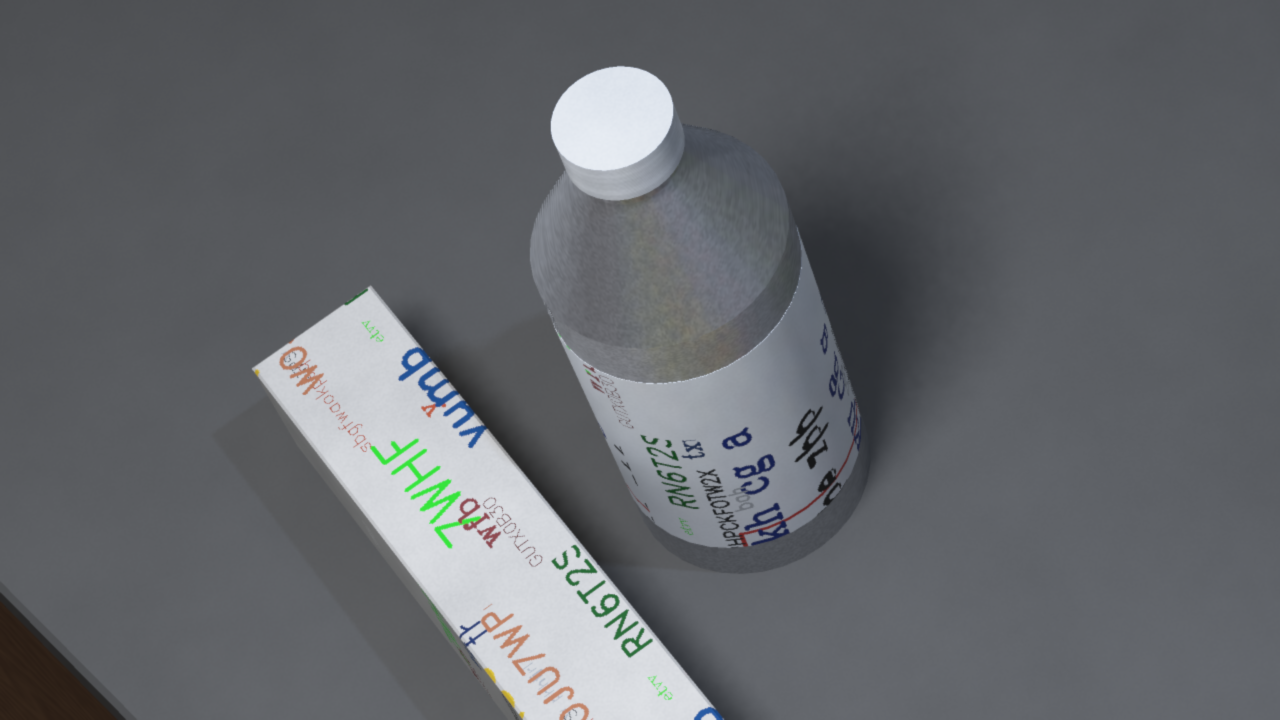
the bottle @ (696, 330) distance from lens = 37 inches
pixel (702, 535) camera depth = 41 inches
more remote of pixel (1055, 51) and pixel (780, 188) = pixel (1055, 51)
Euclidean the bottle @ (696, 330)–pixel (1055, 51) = 8 inches
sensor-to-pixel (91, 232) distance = 46 inches
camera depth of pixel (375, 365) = 42 inches
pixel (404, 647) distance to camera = 42 inches
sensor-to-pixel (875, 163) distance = 44 inches
